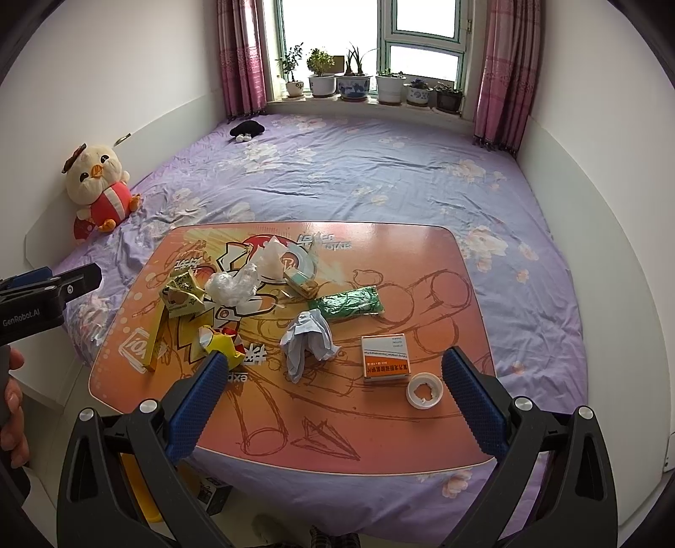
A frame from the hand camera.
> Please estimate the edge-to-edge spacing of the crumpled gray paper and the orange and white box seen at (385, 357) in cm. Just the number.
3
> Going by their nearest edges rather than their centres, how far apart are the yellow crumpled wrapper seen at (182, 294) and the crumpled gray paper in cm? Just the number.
13
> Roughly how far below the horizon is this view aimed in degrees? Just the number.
47
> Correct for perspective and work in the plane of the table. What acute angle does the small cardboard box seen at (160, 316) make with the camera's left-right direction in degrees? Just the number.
80
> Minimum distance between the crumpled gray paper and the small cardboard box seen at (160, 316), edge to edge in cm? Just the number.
18
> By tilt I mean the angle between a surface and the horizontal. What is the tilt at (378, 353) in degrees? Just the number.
1
